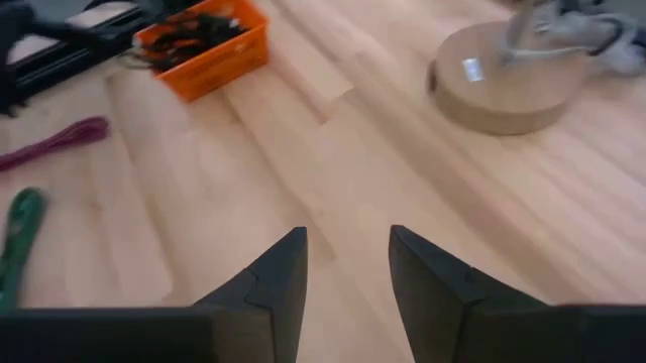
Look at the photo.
Operator question: how far should I jog the arm left/right and up/down to center on the orange basket at pixel x=240, y=54?

The offset is 110 mm left and 63 mm up.

Distance from the jaw tips to the orange basket at pixel x=240, y=54 along the approach axis?

The orange basket at pixel x=240, y=54: 340 mm.

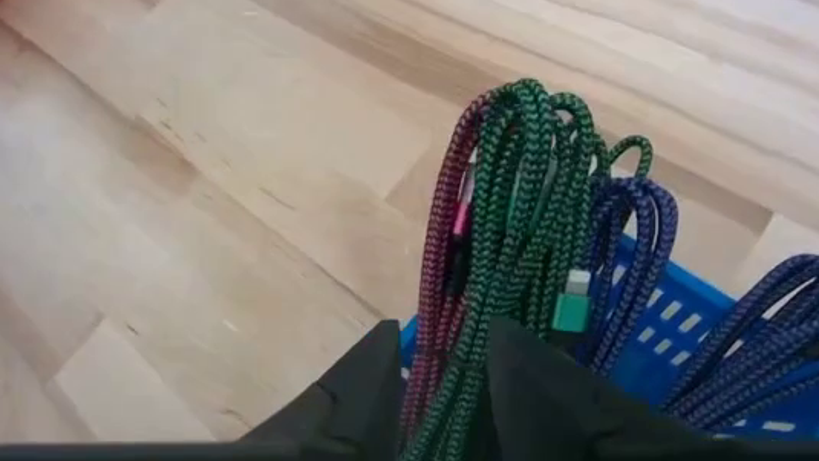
Distance from the jaw tips to the blue basket at pixel x=688, y=304 along the approach axis?

The blue basket at pixel x=688, y=304: 41 mm.

